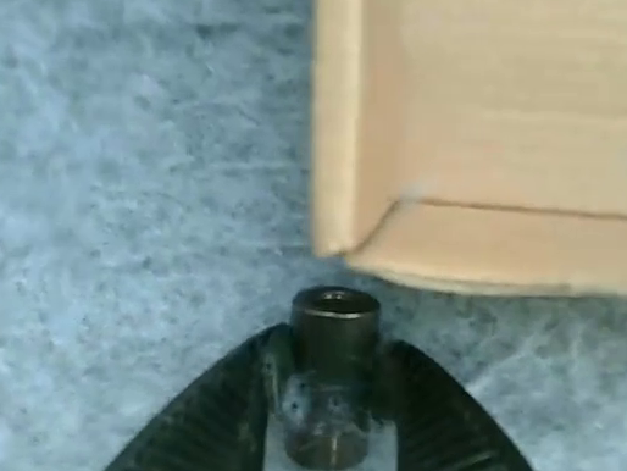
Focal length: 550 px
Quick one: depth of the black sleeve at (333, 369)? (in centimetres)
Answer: Roughly 10.1 cm.
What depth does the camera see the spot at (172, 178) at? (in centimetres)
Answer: Roughly 10.9 cm.
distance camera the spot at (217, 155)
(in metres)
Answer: Roughly 0.106 m.
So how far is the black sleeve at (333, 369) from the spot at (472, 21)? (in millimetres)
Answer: Roughly 65 mm.
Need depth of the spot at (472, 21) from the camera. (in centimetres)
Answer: Roughly 9.0 cm.
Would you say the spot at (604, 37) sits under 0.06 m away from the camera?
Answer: Nope.
